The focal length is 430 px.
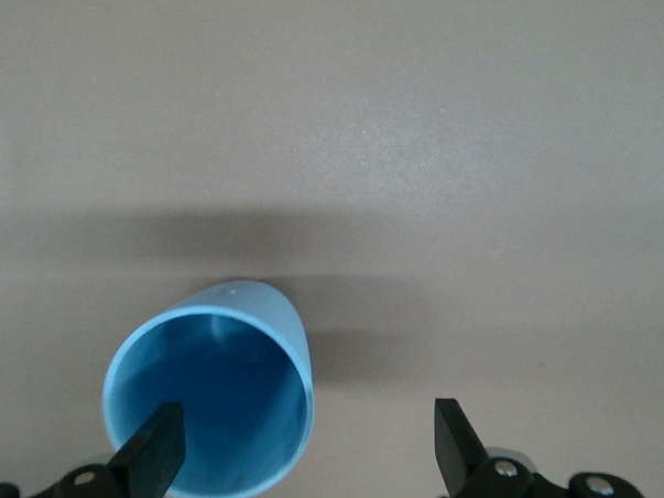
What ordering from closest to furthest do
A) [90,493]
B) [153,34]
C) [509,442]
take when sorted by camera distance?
[90,493] → [153,34] → [509,442]

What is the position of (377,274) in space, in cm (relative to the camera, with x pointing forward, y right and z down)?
(24.8, 2.6, 1.5)

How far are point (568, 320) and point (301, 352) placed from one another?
176 millimetres

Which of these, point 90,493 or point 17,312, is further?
point 17,312

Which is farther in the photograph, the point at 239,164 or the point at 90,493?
the point at 239,164

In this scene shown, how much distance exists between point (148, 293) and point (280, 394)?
0.318ft

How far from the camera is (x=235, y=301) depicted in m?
0.177

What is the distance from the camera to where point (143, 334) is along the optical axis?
15.3 cm

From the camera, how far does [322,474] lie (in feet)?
0.869

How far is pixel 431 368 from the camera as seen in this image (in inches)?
10.12

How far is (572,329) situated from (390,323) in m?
0.112

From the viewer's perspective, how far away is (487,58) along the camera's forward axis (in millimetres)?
233

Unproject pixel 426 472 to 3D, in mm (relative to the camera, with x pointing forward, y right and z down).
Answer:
(266, 60, 141)

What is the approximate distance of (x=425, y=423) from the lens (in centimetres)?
26.2

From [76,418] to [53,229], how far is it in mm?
114

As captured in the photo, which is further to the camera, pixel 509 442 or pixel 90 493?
pixel 509 442

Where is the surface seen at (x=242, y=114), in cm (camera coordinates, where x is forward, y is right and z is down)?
(23.4, -4.9, -7.4)

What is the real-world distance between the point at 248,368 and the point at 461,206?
0.156 metres

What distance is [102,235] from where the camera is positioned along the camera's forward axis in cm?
24.1

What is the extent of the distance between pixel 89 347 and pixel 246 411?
0.354 feet

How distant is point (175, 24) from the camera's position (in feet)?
0.744

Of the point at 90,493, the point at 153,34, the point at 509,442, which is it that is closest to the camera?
the point at 90,493

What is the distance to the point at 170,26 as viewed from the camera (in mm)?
227
